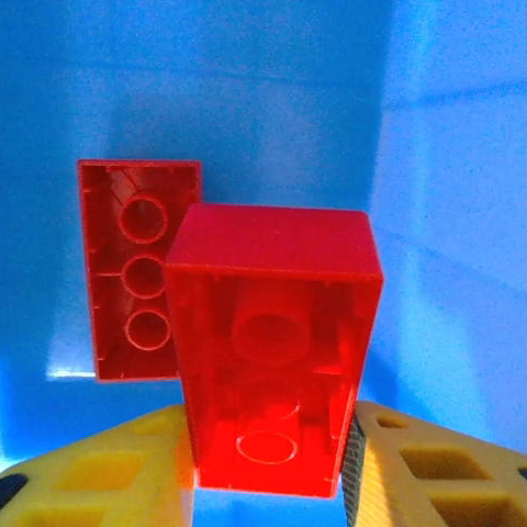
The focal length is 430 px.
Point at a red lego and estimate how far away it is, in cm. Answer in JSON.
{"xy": [273, 286], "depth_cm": 6.4}
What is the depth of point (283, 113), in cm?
13.2
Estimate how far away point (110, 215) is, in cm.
12.1
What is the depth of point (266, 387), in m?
0.076
